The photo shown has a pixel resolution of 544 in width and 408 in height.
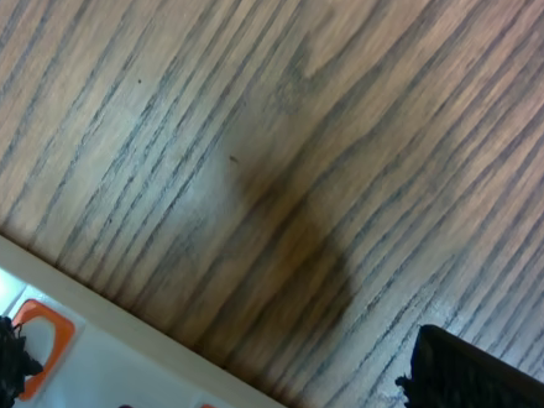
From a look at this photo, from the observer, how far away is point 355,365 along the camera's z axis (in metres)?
0.127

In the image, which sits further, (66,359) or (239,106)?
(239,106)

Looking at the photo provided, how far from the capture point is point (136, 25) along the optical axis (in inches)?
4.51

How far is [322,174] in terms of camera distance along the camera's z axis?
4.80 inches

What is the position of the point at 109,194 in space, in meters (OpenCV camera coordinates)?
(-0.050, -0.003, 0.117)

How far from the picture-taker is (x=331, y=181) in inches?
4.81

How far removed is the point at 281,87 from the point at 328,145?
2.2 cm

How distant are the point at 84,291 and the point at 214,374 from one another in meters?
0.045

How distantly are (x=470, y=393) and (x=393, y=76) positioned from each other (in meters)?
0.083

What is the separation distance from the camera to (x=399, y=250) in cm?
12.5

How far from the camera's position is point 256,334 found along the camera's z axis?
0.406 ft

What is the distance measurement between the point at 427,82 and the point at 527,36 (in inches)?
1.19

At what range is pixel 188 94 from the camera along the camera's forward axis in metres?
0.117

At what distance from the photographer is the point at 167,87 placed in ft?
0.382

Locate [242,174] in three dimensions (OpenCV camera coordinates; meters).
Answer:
(-0.009, -0.009, 0.120)

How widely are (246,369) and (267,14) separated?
0.350ft

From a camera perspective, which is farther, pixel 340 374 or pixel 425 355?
pixel 340 374

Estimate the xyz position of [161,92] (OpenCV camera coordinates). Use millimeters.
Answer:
(-33, -34, 116)

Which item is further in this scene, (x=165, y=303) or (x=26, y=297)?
(x=165, y=303)

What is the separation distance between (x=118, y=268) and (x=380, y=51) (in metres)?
0.101

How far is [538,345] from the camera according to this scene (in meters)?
0.130
